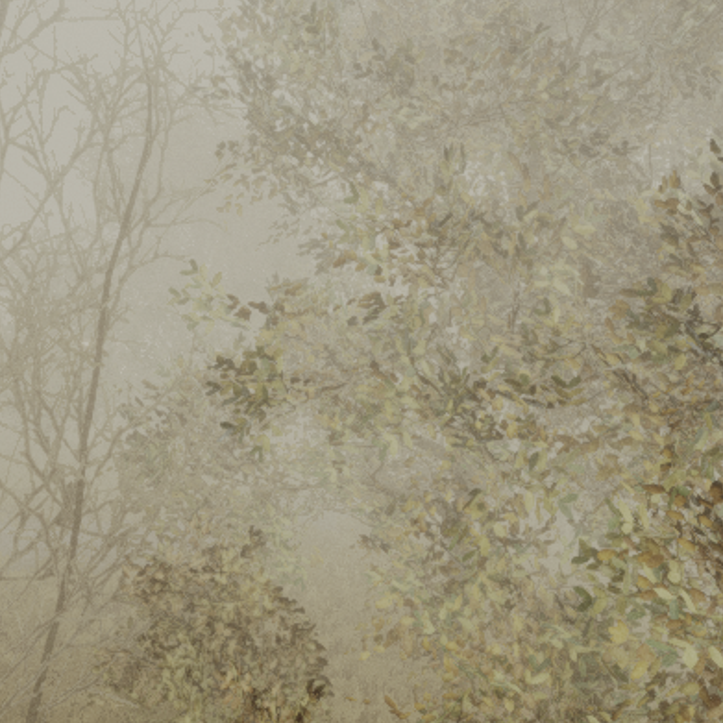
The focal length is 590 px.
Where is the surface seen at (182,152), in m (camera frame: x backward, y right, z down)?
(-18.73, -5.75, -6.80)

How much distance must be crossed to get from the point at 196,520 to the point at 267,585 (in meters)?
1.21

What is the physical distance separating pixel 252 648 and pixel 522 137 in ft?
23.0

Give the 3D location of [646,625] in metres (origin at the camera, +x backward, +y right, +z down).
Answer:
(-14.74, 6.93, 6.33)

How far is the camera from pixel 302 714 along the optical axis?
5072mm

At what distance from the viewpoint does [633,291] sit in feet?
15.9

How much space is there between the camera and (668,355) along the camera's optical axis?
455cm

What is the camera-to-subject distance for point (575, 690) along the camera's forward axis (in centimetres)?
637

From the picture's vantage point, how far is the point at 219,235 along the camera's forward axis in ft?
75.8

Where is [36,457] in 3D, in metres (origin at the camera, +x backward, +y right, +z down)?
(-20.38, -10.78, 3.08)

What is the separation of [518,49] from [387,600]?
6.41m

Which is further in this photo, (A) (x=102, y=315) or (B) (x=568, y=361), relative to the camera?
(A) (x=102, y=315)

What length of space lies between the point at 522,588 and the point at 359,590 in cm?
755

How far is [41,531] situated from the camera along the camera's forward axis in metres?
6.96

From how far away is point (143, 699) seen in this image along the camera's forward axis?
7.02 meters

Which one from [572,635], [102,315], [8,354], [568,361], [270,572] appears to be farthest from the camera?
[270,572]

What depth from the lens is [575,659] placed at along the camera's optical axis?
6.29m

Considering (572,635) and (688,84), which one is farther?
(688,84)

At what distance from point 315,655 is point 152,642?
180cm

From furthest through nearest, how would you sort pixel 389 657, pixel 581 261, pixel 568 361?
pixel 389 657 > pixel 581 261 > pixel 568 361

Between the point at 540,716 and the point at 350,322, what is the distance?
4544mm

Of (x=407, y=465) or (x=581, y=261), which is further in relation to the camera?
(x=581, y=261)

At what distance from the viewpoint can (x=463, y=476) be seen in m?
9.54
